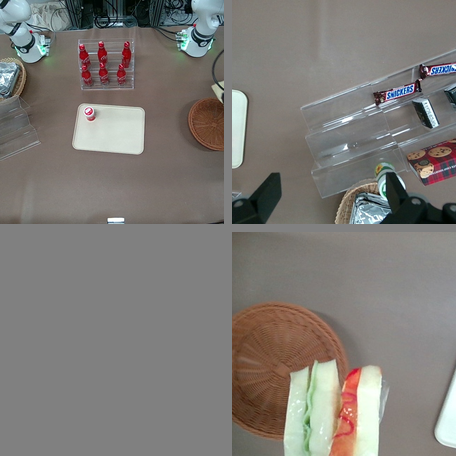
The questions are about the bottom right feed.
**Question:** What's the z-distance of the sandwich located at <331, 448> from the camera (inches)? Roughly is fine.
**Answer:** Maybe 5 inches.

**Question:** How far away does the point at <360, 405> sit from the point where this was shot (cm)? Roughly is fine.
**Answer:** 13 centimeters, roughly.

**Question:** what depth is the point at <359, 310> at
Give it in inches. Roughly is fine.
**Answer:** Around 23 inches.

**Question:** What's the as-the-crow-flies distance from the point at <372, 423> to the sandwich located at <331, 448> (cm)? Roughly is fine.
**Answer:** 2 centimeters or so.

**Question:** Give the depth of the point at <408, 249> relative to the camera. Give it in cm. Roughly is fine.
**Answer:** Around 57 centimeters.

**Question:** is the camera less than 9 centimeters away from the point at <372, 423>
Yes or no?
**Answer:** no

